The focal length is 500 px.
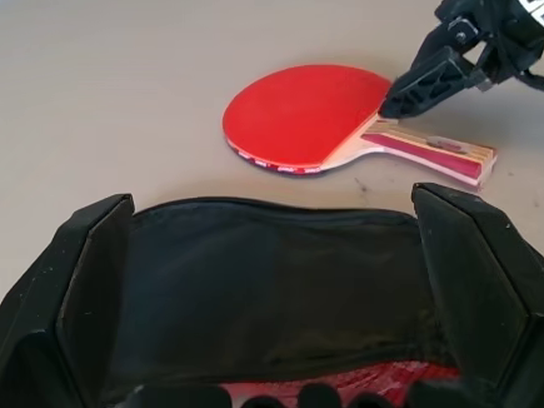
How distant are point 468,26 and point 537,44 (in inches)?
1.77

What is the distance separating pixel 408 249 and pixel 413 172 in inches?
3.19

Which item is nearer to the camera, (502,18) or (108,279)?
(108,279)

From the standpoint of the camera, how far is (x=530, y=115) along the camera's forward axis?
0.41 metres

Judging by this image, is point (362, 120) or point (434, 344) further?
point (362, 120)

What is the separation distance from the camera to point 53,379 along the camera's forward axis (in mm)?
83

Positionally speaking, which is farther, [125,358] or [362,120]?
[362,120]

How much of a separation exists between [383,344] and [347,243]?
0.265 feet

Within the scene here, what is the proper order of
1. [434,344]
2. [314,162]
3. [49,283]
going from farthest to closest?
[314,162] → [434,344] → [49,283]

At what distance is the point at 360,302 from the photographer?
31.5cm

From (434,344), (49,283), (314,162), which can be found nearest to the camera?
(49,283)

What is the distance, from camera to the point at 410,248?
337 millimetres

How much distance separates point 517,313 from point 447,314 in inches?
0.86

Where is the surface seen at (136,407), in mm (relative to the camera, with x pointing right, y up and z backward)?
(-18, -27, -65)

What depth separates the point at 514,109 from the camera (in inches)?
16.68

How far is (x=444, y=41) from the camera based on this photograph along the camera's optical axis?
1.199 feet

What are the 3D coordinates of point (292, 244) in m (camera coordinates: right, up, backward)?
(0.014, -0.029, -0.358)

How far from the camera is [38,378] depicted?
0.265ft

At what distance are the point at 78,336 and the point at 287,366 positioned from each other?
221mm

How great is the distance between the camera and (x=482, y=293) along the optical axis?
9.5 cm

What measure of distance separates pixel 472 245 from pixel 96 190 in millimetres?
398

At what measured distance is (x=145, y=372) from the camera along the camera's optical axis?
306 millimetres

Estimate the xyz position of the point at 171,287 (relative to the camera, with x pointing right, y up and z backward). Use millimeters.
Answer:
(-71, -59, -349)
